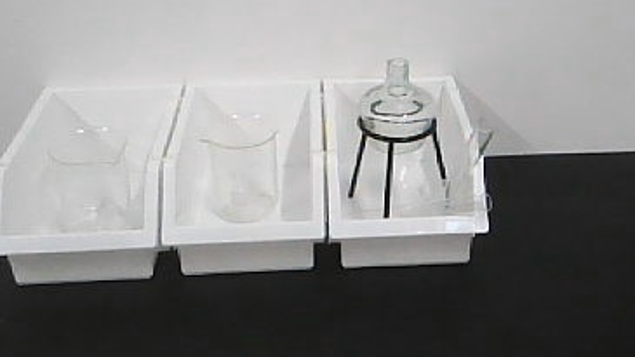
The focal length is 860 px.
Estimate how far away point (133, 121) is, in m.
0.988
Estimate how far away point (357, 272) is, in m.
0.848
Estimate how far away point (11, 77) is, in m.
0.978
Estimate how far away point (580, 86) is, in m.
1.028
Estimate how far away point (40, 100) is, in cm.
97.9
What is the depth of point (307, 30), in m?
0.980
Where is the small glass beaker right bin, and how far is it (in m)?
(465, 169), 0.839 m
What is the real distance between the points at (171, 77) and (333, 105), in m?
0.189
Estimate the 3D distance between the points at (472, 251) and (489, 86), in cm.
24.1
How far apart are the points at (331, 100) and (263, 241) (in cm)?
21.8
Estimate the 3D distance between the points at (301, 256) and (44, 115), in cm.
34.2
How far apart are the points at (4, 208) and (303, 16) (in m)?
0.371
